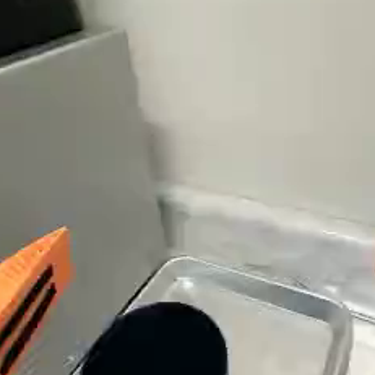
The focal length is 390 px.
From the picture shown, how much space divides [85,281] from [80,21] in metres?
0.25

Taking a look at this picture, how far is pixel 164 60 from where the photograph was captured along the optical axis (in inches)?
17.70

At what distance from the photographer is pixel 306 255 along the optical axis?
461 mm

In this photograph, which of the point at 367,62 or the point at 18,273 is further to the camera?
the point at 367,62

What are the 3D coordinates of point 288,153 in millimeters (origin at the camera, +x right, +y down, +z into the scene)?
(114, -39, 433)

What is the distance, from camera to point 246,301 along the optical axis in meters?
0.49

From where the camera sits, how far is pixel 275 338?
43.9cm

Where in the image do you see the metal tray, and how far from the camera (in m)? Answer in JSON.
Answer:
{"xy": [275, 367], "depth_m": 0.413}

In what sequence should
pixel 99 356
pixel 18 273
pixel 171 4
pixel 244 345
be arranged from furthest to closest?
pixel 244 345
pixel 171 4
pixel 99 356
pixel 18 273

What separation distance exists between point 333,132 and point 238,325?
246mm

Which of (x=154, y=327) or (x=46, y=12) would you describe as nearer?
(x=154, y=327)

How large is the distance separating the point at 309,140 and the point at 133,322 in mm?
257

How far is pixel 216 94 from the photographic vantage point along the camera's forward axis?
440 mm

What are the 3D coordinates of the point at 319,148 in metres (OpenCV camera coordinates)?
(0.143, -0.043, 0.411)

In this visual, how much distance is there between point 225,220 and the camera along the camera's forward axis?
1.641ft

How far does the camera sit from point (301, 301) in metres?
0.45

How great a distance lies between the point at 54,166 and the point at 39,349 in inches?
6.43

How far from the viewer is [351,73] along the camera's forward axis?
0.35m
